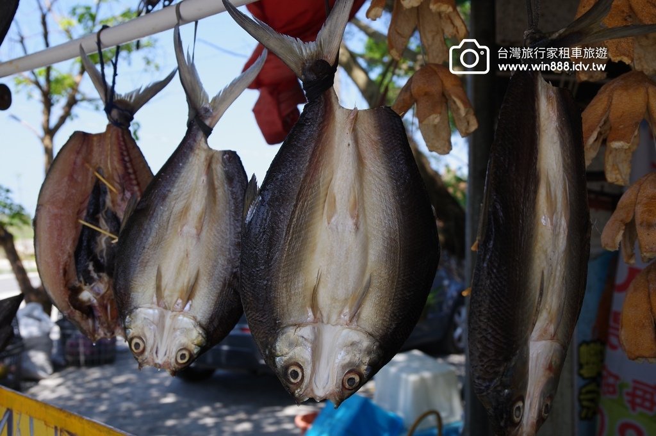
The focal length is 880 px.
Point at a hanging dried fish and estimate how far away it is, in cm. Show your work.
Location: (186, 240)
Edges: (165, 369), (179, 30)
Apparent span = sqrt((179 - 165)**2 + (369 - 30)**2) = 339 px
Actual span ~ 41.8 cm
Distance from the camera = focal length * actual span / apparent span = 880 * 41.8 / 339 = 108.5 cm
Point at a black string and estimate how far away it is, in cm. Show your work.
Location: (102, 60)
Edges: (102, 25), (106, 111)
Apparent span = sqrt((106 - 102)**2 + (111 - 25)**2) = 86 px
Actual span ~ 11.5 cm
Distance from the camera = focal length * actual span / apparent span = 880 * 11.5 / 86 = 117.7 cm
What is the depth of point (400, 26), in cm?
110.4
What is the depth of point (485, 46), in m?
1.721
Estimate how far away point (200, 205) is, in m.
1.085
